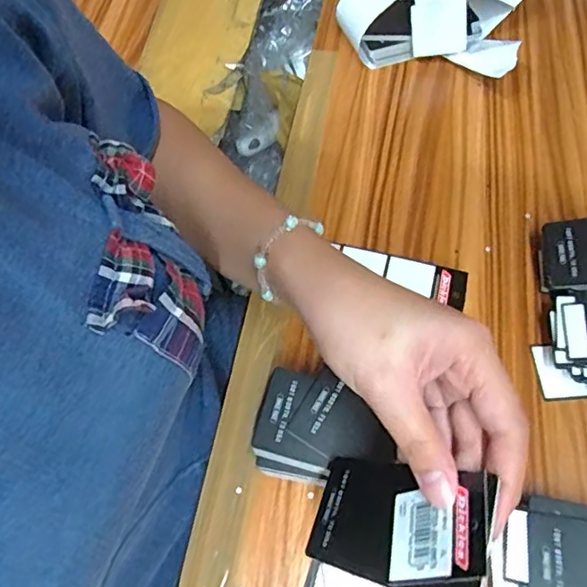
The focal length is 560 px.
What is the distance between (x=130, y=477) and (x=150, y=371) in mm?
41

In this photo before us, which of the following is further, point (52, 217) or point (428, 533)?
point (428, 533)

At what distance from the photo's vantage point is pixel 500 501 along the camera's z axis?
0.725 feet

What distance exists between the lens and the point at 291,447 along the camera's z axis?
33.1cm

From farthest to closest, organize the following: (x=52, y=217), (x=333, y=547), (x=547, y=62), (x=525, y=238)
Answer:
(x=547, y=62)
(x=525, y=238)
(x=333, y=547)
(x=52, y=217)

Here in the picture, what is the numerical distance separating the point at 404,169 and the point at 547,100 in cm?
15.1

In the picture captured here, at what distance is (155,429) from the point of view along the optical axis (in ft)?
0.794

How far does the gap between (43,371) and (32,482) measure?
38 mm

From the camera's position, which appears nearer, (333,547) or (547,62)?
(333,547)

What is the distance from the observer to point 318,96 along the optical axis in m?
0.490

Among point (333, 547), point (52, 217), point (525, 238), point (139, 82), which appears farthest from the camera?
point (525, 238)

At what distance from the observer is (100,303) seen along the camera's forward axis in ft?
0.680

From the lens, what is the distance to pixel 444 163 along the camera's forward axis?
0.448m

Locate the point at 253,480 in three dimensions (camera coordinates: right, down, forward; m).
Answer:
(-0.024, 0.112, 0.357)

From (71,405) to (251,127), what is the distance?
1.385 feet

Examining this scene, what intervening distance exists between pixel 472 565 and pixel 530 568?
0.417 feet

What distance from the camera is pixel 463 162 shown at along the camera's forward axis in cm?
44.5

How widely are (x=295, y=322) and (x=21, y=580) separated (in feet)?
0.748

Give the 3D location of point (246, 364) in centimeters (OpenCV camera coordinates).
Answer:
(-3.2, 4.7, 39.3)

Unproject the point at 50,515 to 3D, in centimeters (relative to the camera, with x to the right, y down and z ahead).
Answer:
(-8.5, 7.7, 20.9)

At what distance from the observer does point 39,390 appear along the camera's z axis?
0.205 meters

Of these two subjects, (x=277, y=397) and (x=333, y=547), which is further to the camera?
(x=277, y=397)

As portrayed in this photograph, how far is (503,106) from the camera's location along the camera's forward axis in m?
0.470
